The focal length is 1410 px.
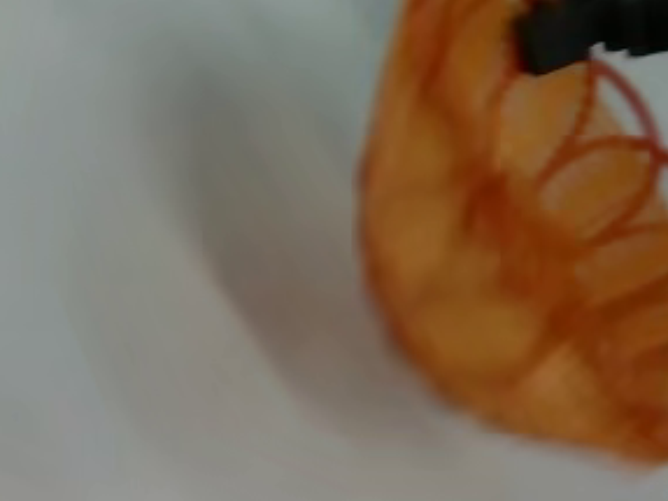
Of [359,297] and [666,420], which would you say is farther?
[359,297]

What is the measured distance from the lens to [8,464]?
315 millimetres

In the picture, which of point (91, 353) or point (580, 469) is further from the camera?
point (580, 469)

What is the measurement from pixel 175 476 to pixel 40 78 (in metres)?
0.122

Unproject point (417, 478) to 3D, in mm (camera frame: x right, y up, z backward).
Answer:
(24, -67, -419)

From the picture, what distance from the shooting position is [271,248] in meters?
0.429

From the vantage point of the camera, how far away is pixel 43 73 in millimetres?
397

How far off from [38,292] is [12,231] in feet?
0.058

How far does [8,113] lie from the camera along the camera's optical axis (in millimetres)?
377

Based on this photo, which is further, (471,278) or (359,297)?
(359,297)

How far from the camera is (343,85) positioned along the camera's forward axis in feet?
1.684

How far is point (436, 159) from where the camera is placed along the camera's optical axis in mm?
364

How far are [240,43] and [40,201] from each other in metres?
0.134

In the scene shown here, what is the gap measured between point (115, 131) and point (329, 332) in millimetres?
88

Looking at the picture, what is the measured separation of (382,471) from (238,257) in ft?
0.244

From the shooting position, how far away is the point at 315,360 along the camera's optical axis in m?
0.415

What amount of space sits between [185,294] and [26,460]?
84mm

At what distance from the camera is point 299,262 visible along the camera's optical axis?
17.11 inches

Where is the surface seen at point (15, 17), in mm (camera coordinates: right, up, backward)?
(-91, 67, -400)

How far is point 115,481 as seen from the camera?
33.5 cm

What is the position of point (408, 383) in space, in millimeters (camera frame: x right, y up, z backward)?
(23, -41, -441)
